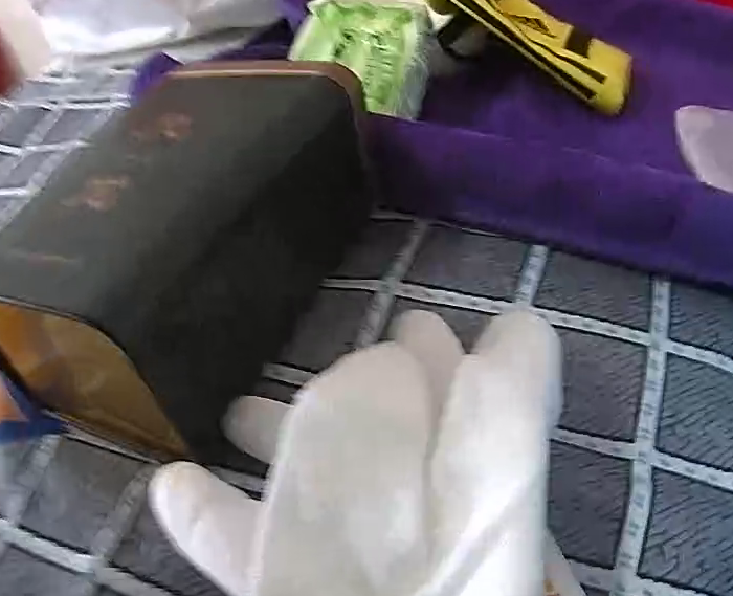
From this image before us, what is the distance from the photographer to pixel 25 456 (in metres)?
0.183

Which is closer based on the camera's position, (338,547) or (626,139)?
(338,547)

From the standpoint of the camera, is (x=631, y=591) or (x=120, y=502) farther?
(x=120, y=502)

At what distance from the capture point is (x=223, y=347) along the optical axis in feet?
0.547

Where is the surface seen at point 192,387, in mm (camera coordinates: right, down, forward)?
(-44, 21, 156)

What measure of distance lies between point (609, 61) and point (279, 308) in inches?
7.51

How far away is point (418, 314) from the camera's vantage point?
7.05 inches

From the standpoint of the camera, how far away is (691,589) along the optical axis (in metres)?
0.128

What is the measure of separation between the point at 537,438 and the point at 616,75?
0.200m

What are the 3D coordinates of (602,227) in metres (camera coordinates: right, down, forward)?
(0.075, -0.025, 0.198)

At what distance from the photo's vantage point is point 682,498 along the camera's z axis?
0.145 m

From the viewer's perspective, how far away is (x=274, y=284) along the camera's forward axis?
0.183 metres

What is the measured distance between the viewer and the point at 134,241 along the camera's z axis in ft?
0.480

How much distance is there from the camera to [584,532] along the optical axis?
0.143 meters

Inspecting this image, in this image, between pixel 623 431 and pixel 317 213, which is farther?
pixel 317 213

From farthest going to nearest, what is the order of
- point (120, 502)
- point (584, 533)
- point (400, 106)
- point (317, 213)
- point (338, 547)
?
point (400, 106), point (317, 213), point (120, 502), point (584, 533), point (338, 547)

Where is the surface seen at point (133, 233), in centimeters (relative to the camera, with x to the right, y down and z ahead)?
(-5.5, -1.8, 14.9)

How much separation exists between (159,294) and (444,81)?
19.6 cm

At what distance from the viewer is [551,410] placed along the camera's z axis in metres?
0.132

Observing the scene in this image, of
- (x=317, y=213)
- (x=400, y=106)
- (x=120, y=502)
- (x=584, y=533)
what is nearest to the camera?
(x=584, y=533)

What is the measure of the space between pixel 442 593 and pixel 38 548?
122 mm

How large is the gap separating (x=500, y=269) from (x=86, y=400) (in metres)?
0.134

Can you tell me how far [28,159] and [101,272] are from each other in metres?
0.245
